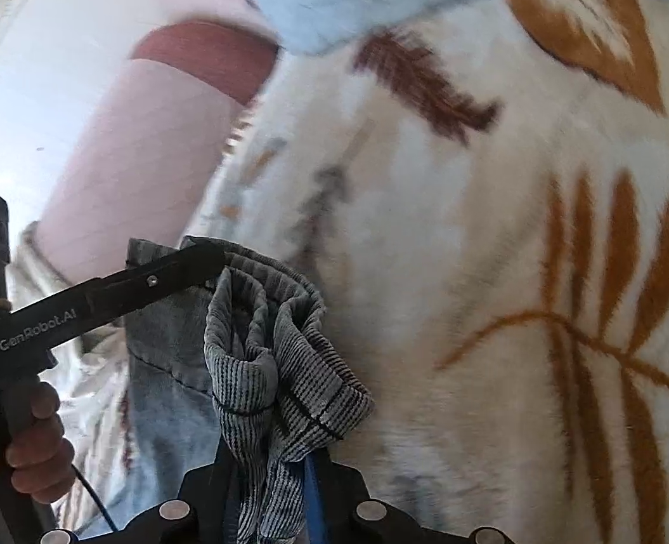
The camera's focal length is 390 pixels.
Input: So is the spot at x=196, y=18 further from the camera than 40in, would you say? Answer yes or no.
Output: No.
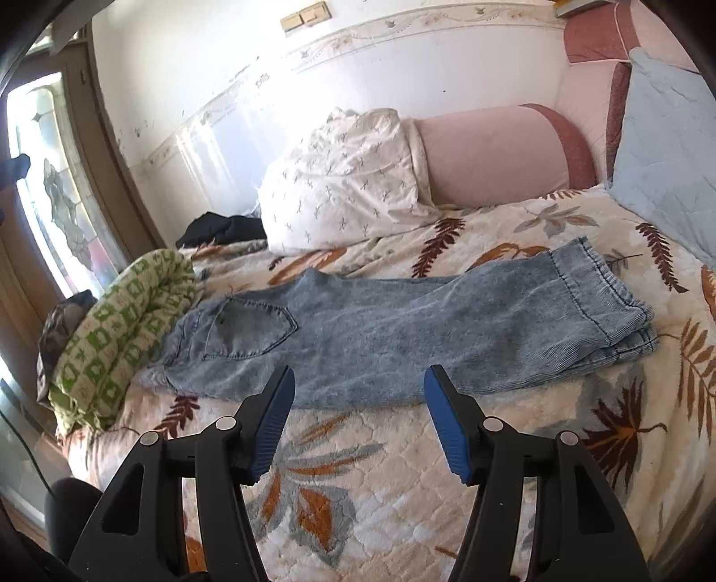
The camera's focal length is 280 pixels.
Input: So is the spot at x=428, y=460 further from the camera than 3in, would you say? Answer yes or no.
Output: Yes.
